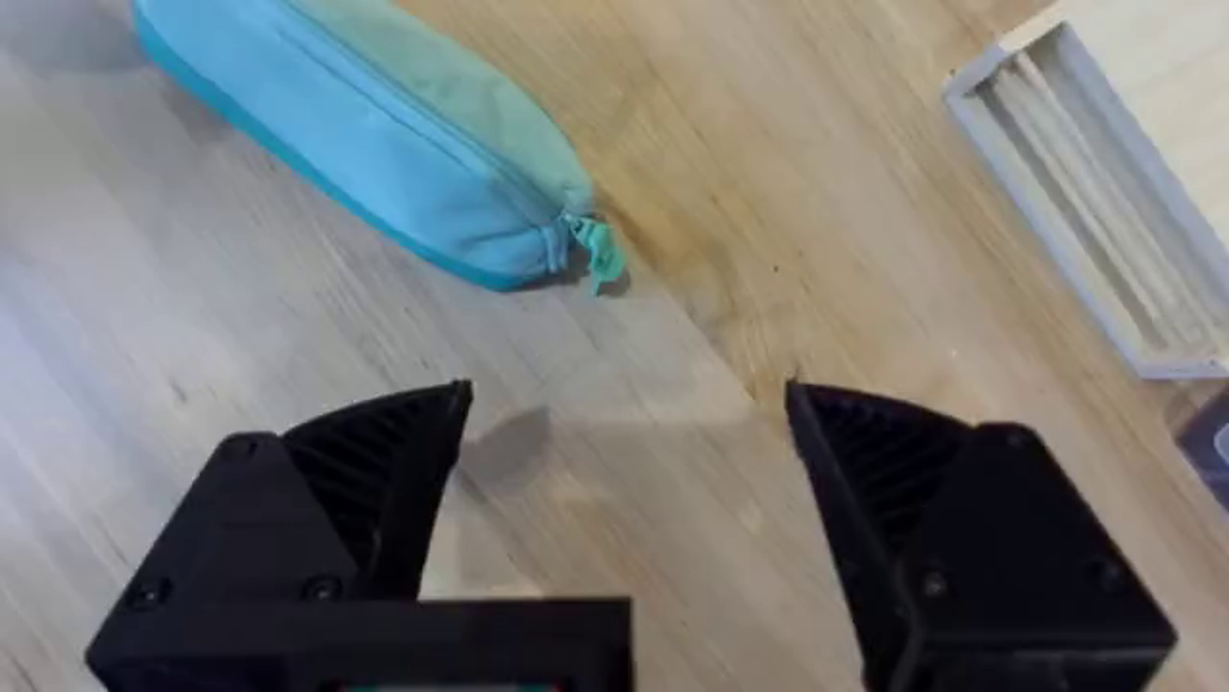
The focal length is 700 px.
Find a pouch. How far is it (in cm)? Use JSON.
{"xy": [386, 135], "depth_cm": 25.6}
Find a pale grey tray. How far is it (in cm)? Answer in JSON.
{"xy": [1105, 200], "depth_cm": 35.5}
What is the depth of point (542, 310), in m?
0.343
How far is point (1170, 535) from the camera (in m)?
0.360
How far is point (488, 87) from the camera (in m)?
0.285
